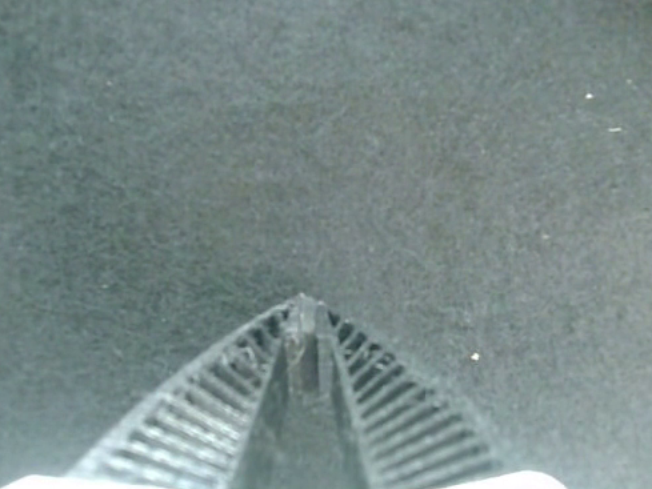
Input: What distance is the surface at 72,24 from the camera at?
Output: The image puts the surface at 72,24 at a depth of 187 mm.
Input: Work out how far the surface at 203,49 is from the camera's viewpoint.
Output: From the viewpoint of this photo, the surface at 203,49 is 183 mm away.
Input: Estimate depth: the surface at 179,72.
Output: Relative to the camera, the surface at 179,72 sits at a depth of 183 mm.
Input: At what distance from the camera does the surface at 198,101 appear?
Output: Along the camera's viewing axis, the surface at 198,101 is 181 mm out.
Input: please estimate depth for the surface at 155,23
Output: Measured from the camera, the surface at 155,23 is 185 mm away.
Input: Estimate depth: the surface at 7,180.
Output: The distance from the camera to the surface at 7,180 is 183 mm.
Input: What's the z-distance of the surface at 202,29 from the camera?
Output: Looking through the camera, the surface at 202,29 is about 183 mm away.
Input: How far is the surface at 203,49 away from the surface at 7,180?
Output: Straight-line distance, the surface at 203,49 to the surface at 7,180: 69 mm.
